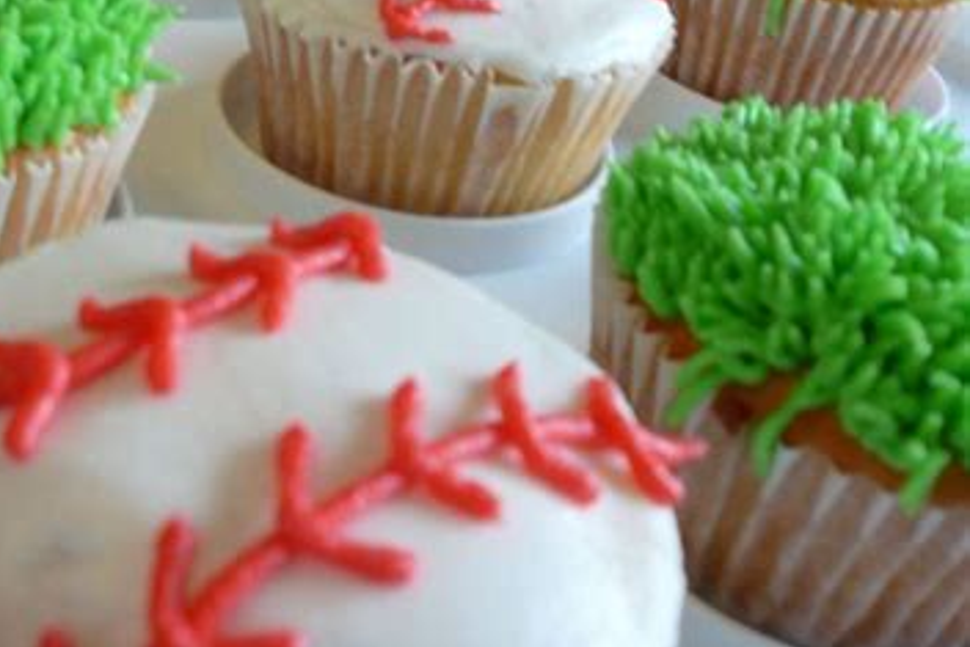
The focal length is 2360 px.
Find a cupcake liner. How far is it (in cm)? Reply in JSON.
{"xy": [428, 125], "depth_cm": 35.8}
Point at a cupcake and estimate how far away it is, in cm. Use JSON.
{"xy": [445, 45], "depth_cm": 35.3}
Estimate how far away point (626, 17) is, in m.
0.368
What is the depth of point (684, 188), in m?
0.307
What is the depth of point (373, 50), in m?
0.355
